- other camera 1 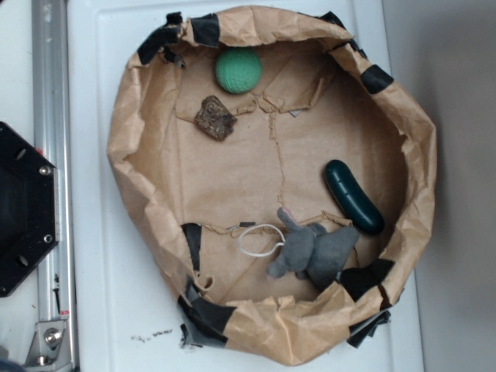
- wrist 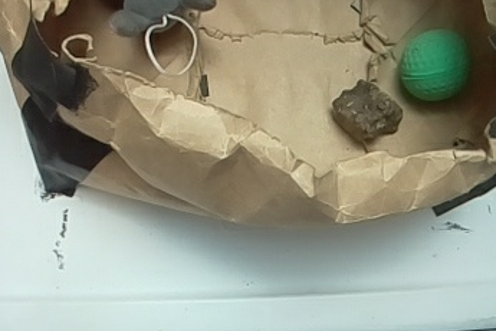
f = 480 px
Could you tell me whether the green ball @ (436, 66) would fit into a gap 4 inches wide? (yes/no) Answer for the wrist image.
yes
